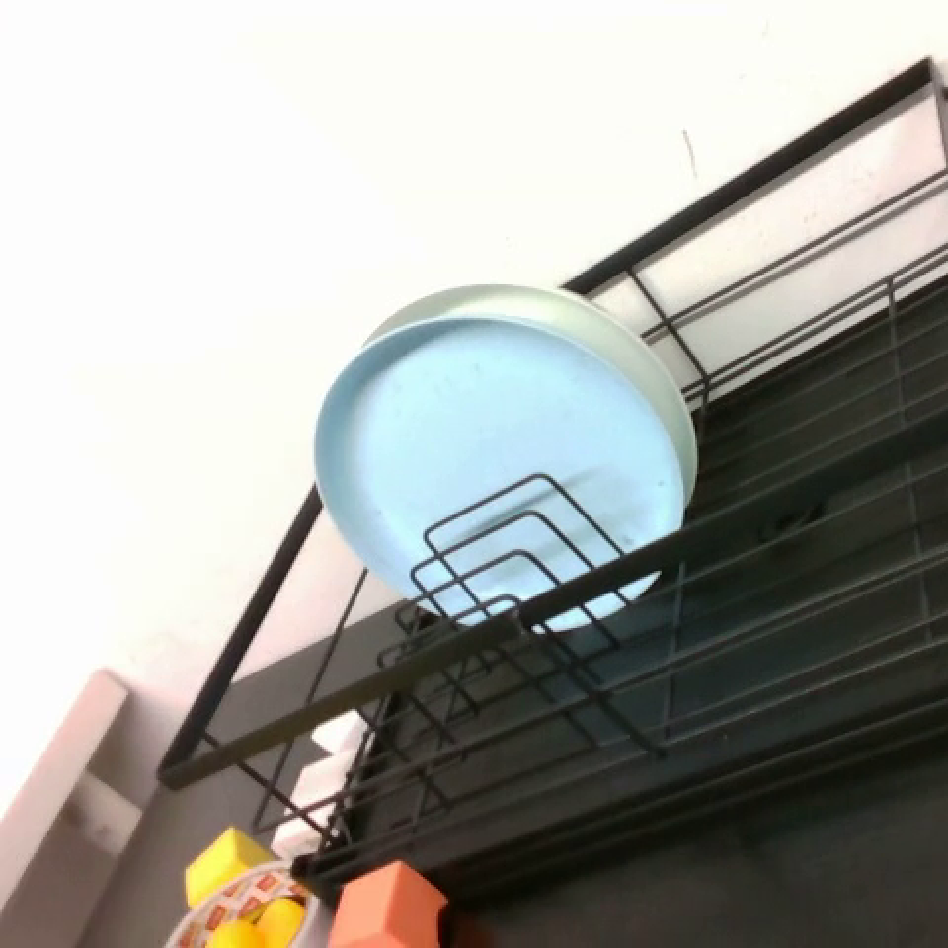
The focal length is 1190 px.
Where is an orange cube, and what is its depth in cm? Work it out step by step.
Location: (388, 907)
Edges: (338, 904), (445, 904)
Size in the image = 445 − 338 = 107 px
Real size ≈ 4.9 cm
Depth = focal length × real size / size in the image = 1190 × 4.9 / 107 = 54.5 cm
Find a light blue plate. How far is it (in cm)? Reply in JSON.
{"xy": [449, 409], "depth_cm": 59.6}
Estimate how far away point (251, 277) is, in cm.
73.2
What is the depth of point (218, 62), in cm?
64.9
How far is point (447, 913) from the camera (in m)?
0.57
